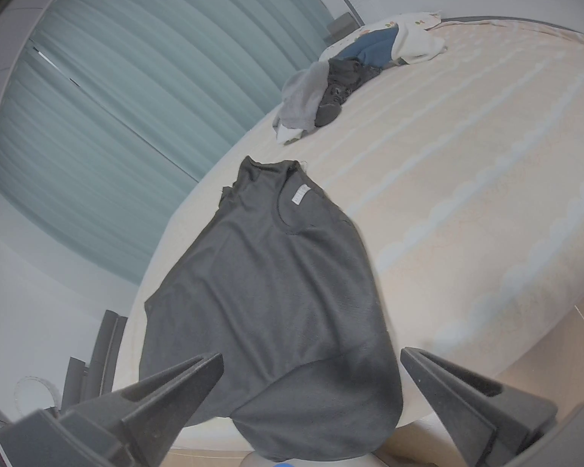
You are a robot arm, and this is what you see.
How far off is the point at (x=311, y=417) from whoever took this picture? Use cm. roughly 10.7 cm
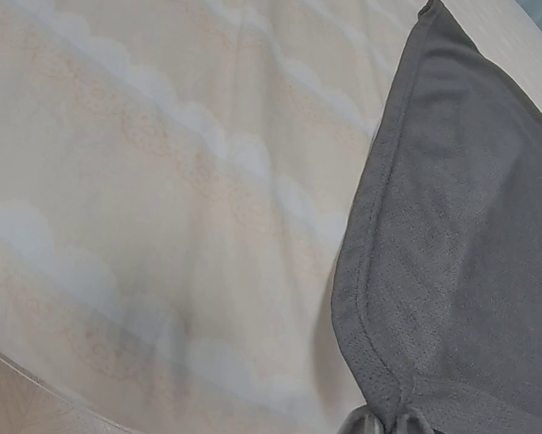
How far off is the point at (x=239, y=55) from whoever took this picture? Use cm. roughly 16.7 cm
